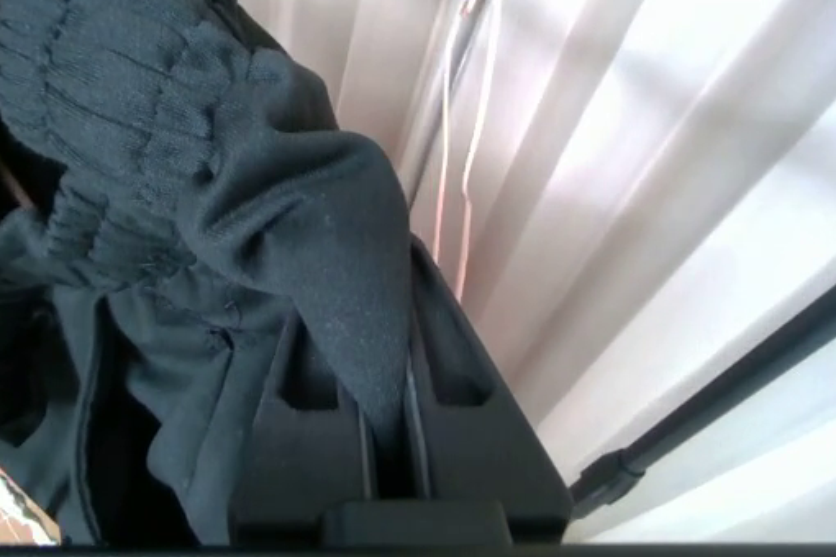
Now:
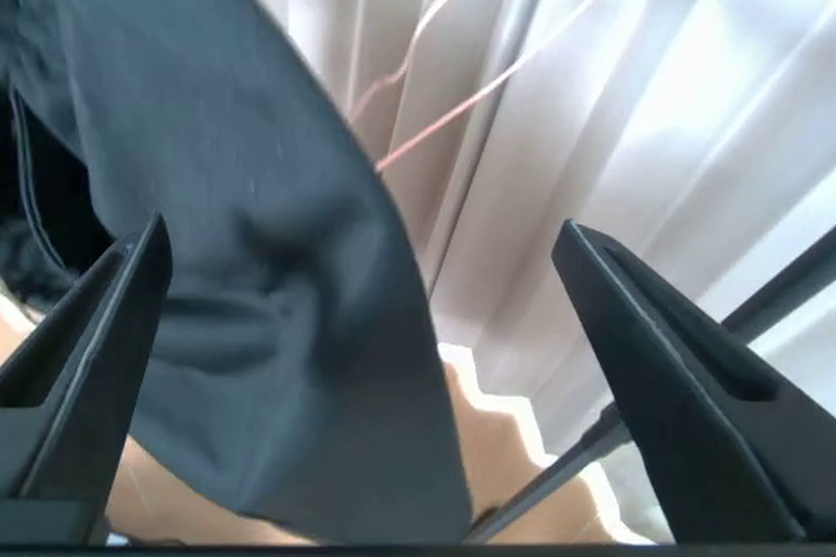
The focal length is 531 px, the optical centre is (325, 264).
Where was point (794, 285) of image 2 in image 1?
[774, 350]
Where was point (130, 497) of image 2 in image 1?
out of view
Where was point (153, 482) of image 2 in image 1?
out of view
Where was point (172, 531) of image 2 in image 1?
out of view
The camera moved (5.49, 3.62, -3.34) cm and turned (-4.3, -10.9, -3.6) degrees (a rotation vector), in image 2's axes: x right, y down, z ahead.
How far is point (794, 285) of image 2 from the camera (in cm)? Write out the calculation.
In image 1: (774, 350)
Lens distortion: too large to triangulate
Depth ≈ 28.8 cm
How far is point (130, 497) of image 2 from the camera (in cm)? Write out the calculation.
In image 1: out of view, so can't triangulate
Depth ≈ 116.2 cm
